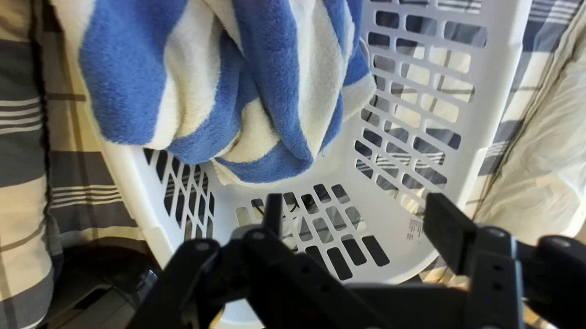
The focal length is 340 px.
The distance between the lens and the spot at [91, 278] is 0.535 m.
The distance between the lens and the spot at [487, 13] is 0.360 m.
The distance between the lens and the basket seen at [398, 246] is 0.534 m.
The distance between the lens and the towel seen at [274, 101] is 0.335 m.
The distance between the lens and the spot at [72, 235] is 0.562 m.
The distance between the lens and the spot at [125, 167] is 0.287 m.
